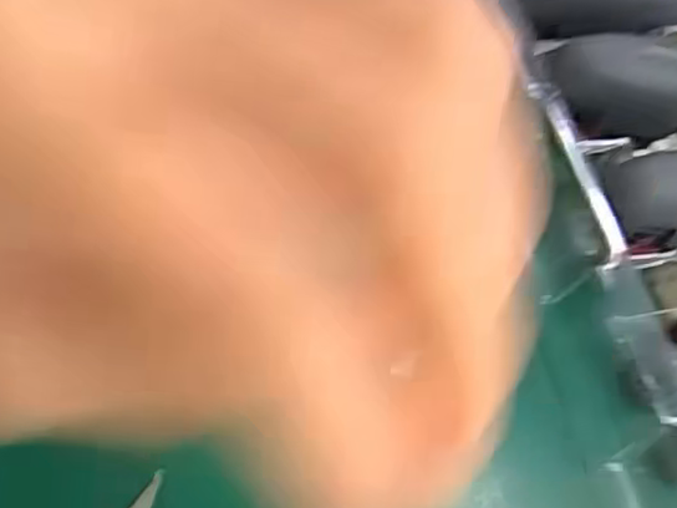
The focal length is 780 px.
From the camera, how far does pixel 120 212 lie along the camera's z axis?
3.68 inches

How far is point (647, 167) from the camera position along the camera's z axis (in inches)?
9.78

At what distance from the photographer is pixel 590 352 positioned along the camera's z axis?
259mm

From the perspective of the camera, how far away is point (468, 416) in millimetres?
103

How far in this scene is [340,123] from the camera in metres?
0.09

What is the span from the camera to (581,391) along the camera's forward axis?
0.26 metres

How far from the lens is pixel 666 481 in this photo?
24.4 centimetres

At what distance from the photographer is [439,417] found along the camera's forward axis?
0.10 meters

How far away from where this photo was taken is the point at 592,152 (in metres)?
0.27
